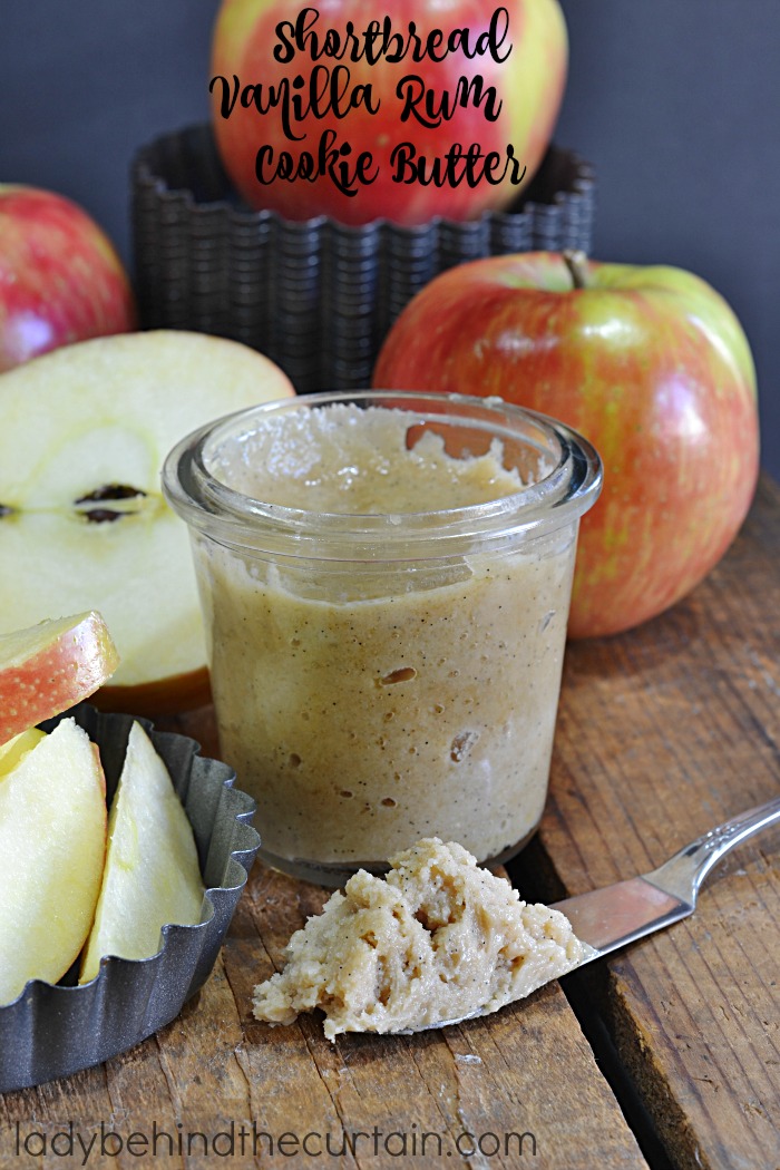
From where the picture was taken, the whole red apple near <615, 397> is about 37 centimeters away.
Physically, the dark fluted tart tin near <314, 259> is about 10 centimeters in length.
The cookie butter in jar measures 8 centimeters across.
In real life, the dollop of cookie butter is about 5 centimeters long.
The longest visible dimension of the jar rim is 7 centimeters.
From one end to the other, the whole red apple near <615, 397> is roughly 7 centimeters.
